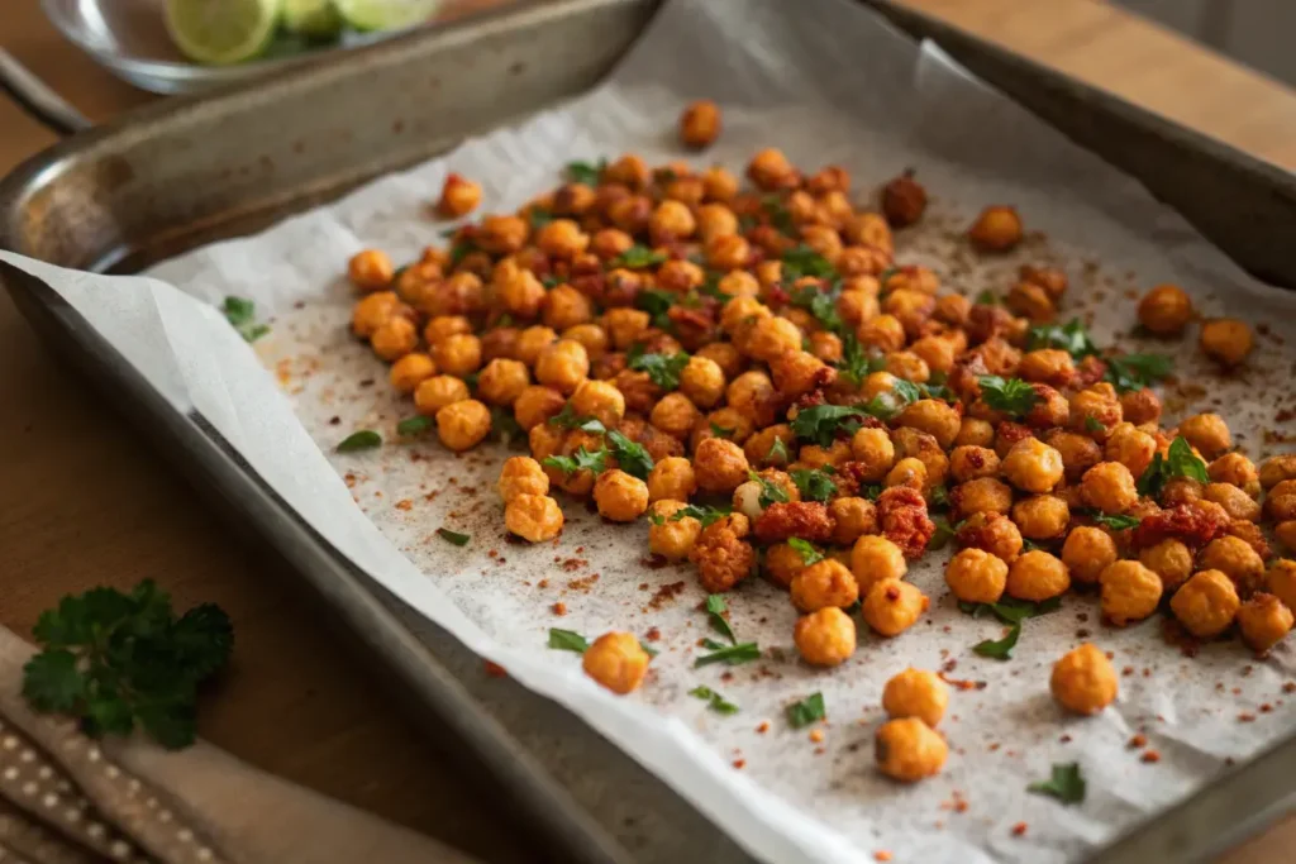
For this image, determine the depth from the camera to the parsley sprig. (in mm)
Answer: 415 mm
